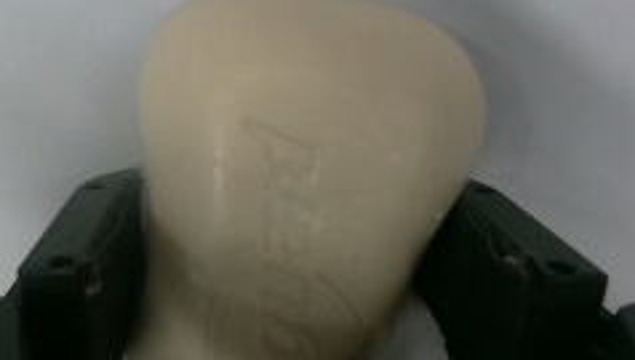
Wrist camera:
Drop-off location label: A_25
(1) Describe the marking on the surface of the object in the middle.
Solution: Embossed lettering
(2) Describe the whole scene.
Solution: A smooth, cream-coloured object with rounded edges and raised lettering, which looks like a bar of soap, sits between two black gripper jaws. The background is a plain, pale grey surface with soft shadows.
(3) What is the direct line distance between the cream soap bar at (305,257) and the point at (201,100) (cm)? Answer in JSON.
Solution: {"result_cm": 2.2}
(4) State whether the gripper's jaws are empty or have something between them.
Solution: Something between them
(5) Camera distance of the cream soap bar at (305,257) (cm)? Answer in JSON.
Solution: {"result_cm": 6.9}
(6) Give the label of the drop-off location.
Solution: The drop-off location label is A_25.
